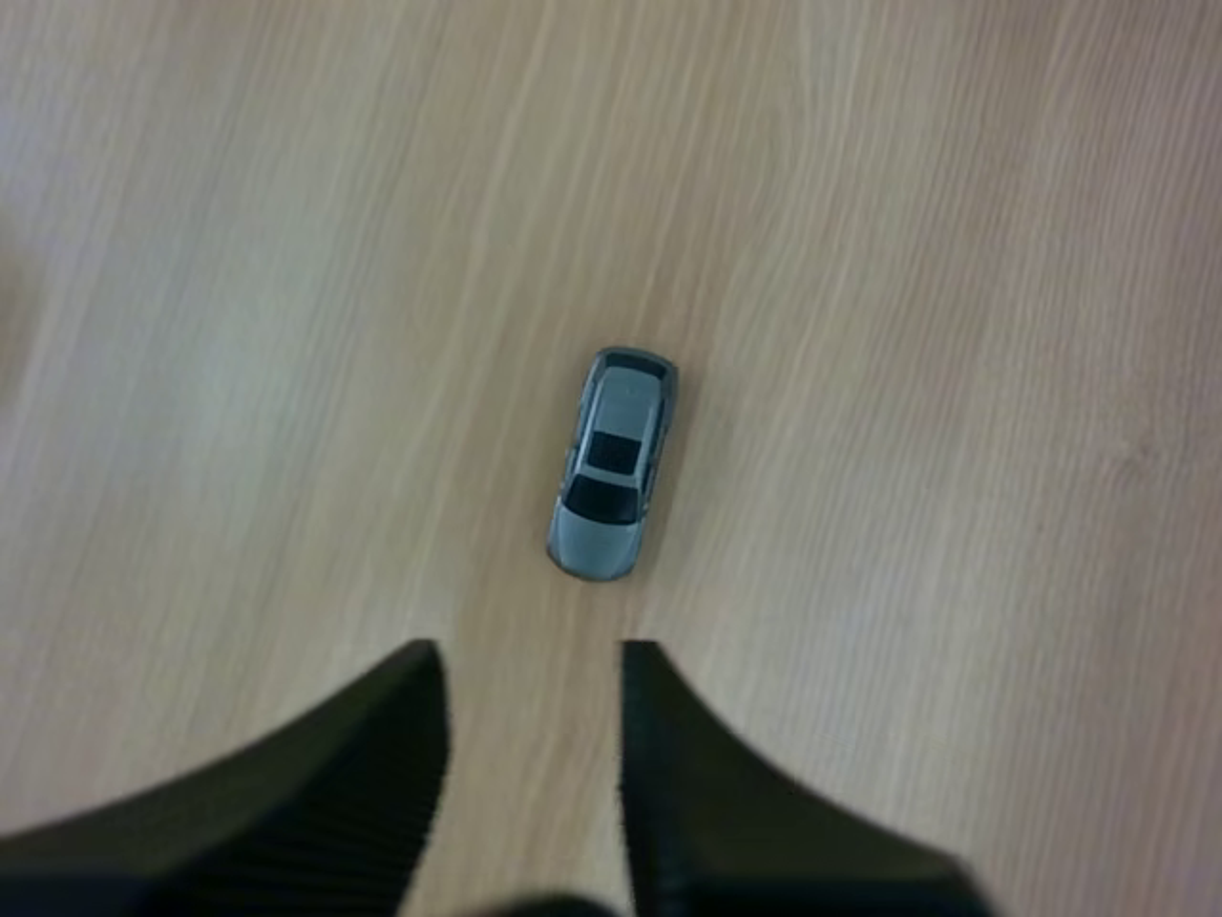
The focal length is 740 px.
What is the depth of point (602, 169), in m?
0.226
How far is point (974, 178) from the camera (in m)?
0.234
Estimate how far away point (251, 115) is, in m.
0.218
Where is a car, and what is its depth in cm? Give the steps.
Position in the image: (613, 463)
Edges: (584, 577), (640, 350)
Size in pixels = √((640 - 584)² + (577 - 350)²) = 234 px
Actual size ≈ 6.7 cm
Distance from the camera = focal length · actual size / size in pixels = 740 · 6.7 / 234 = 21.2 cm
